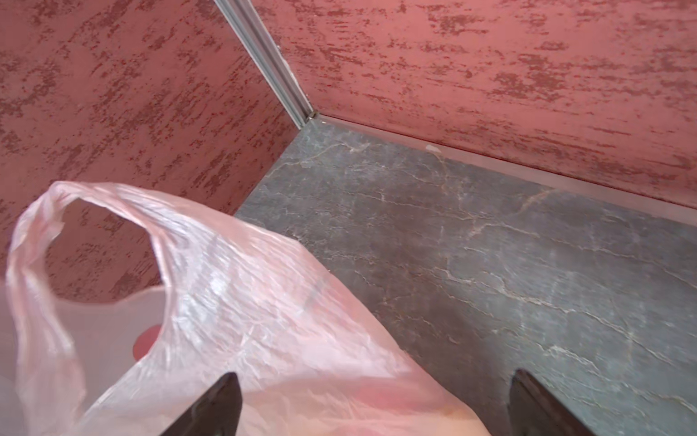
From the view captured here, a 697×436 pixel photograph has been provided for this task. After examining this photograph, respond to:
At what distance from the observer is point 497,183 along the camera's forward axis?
1.239 feet

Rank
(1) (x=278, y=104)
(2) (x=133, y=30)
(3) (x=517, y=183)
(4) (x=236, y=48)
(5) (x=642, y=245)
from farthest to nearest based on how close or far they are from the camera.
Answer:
1. (1) (x=278, y=104)
2. (4) (x=236, y=48)
3. (2) (x=133, y=30)
4. (3) (x=517, y=183)
5. (5) (x=642, y=245)

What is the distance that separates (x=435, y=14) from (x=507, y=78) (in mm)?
97

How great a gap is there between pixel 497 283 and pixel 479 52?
0.748 feet

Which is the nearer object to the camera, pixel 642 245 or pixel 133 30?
pixel 642 245

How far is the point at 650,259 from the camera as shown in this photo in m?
0.275

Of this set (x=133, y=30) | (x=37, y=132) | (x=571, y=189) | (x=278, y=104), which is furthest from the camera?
(x=278, y=104)

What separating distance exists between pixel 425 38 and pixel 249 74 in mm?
343

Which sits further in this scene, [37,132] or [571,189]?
[37,132]

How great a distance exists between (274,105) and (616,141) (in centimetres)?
54.0

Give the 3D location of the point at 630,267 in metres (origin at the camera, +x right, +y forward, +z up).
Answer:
(0.274, 0.278, -0.045)

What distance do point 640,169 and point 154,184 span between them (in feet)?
2.087

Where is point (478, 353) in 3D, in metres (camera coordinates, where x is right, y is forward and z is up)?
(0.131, 0.298, -0.127)

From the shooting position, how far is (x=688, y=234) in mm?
271

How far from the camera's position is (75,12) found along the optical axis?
0.381 meters

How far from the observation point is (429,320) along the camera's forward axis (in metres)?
0.333

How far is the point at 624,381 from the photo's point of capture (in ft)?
0.795

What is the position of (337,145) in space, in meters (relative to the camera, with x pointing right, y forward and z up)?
(-0.017, 0.536, 0.117)

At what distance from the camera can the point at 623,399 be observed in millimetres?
238

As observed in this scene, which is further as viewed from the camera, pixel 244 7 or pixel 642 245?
pixel 244 7

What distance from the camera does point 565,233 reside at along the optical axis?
31.7 cm

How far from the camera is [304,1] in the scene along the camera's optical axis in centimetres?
41.0
